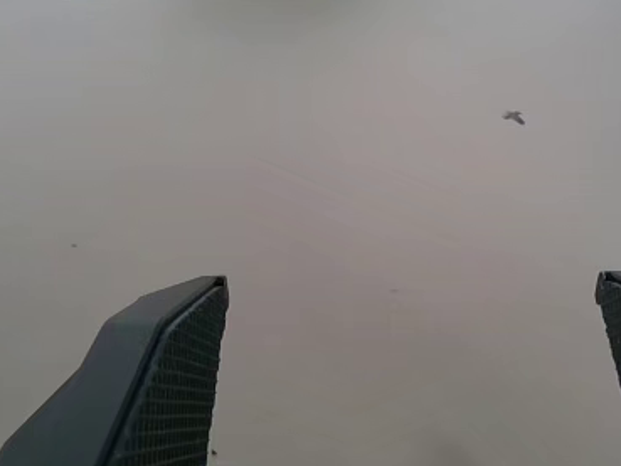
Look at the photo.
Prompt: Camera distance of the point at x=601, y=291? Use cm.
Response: 10.3 centimetres

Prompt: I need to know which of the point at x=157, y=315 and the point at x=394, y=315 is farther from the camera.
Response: the point at x=394, y=315

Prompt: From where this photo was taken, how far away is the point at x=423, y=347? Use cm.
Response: 14.7 centimetres

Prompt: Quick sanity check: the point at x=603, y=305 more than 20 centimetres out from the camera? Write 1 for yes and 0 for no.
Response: 0

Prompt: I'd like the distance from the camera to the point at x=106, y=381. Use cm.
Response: 7.0 centimetres

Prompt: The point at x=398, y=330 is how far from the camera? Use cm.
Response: 15.2 centimetres

